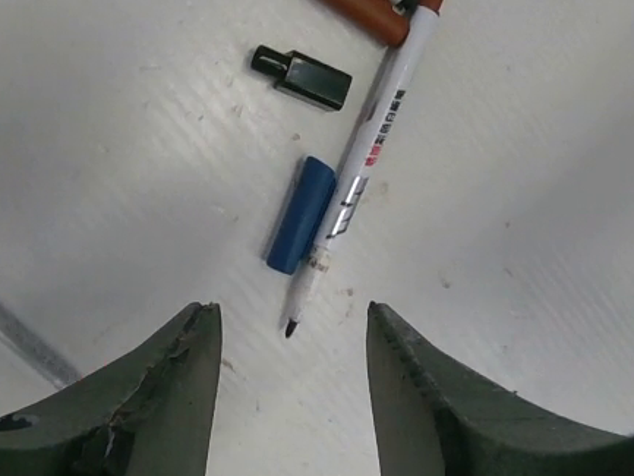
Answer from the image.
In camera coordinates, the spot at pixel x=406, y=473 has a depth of 96 mm.
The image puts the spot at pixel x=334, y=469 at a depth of 236 mm.
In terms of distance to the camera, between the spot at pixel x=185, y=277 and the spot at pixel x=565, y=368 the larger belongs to the spot at pixel x=565, y=368.
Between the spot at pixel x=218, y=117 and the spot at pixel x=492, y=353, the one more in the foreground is the spot at pixel x=218, y=117.
